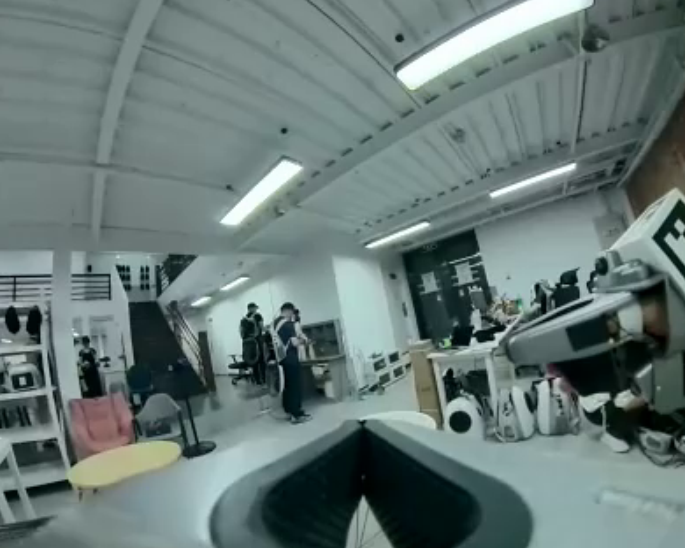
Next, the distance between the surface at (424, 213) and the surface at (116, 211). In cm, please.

422

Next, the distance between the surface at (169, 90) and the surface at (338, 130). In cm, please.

140

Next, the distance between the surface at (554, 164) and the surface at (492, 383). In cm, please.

303

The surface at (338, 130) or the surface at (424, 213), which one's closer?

surface at (338, 130)

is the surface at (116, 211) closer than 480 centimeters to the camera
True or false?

true

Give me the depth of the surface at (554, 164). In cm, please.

286

